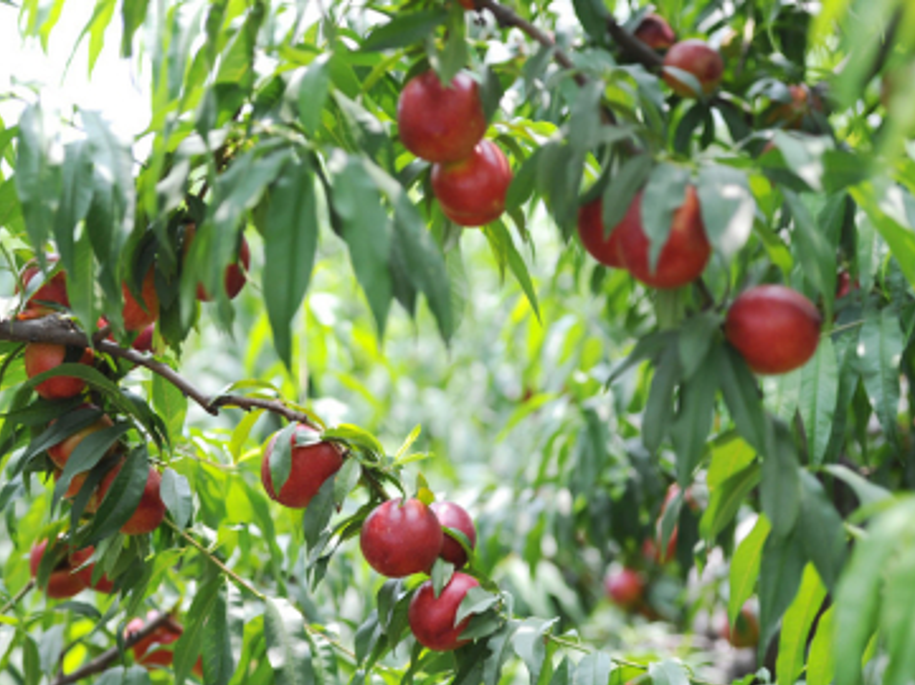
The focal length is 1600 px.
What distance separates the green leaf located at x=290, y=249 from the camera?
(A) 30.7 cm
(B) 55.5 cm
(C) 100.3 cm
C
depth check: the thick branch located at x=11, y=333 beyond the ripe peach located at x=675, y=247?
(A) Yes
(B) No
A
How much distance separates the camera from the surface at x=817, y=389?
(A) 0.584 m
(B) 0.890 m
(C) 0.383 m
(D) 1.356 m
D
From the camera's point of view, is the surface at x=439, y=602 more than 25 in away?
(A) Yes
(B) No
A
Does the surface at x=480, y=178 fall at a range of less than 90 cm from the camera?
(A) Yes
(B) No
B
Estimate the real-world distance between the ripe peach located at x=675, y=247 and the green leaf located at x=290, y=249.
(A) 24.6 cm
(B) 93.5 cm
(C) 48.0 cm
A
